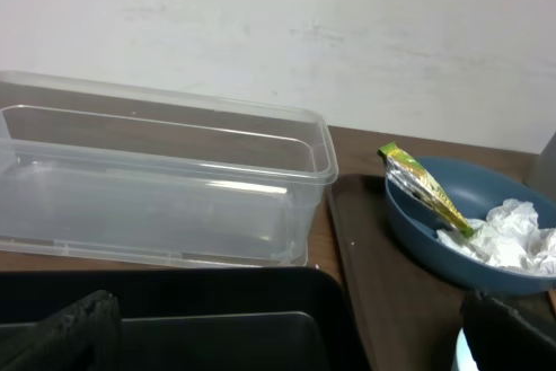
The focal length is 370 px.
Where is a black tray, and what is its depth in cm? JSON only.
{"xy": [253, 324], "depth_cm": 27.3}
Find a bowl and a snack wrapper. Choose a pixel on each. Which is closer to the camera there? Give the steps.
Bowl: pixel (478, 187), depth ≈ 45.1 cm
Snack wrapper: pixel (407, 174), depth ≈ 38.2 cm
Depths: 38.2 < 45.1
Closer to the camera: snack wrapper
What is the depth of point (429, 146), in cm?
60.9
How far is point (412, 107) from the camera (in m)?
0.599
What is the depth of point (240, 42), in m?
0.530
